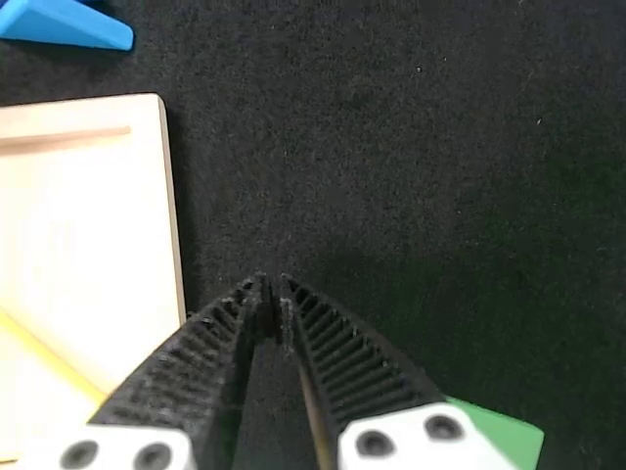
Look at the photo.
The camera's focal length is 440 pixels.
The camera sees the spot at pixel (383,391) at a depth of 88 mm.
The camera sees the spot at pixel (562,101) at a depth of 167 mm.
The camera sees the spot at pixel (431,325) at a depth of 155 mm.
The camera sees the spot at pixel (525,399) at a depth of 154 mm.
